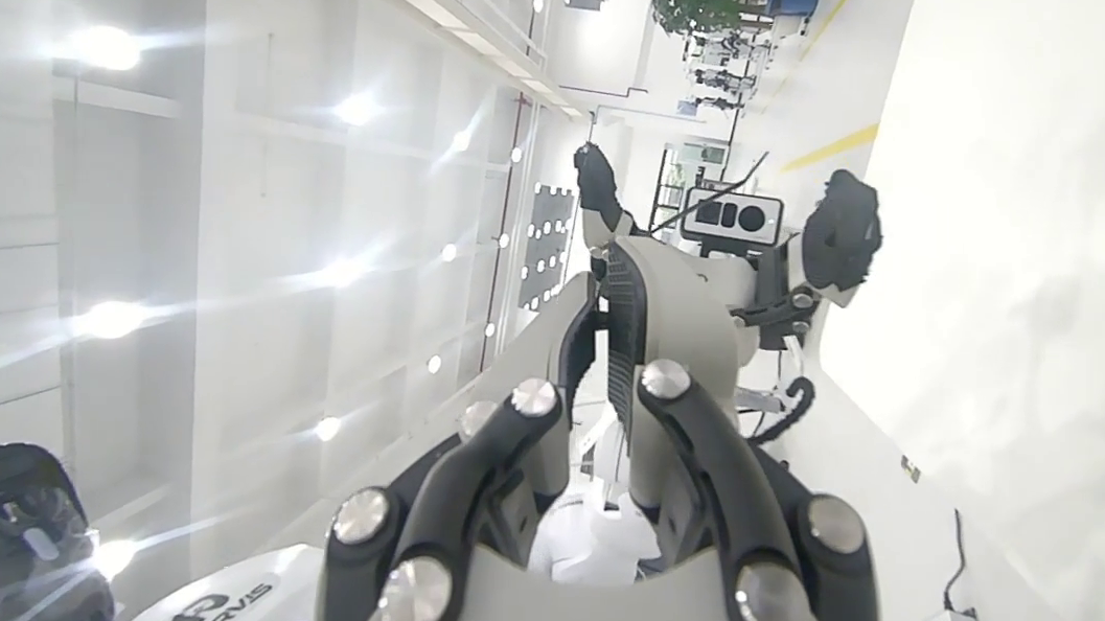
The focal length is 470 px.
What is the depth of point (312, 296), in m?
4.698
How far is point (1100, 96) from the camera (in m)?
0.302
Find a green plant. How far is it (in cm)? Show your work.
Location: (705, 6)
Edges: (653, 12), (744, 3)
Apparent span = √((744 - 653)² + (12 - 3)²) = 91 px
True span ≈ 102.3 cm
Depth = focal length · true span / apparent span = 470 · 102.3 / 91 = 528.4 cm
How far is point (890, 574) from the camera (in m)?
1.586
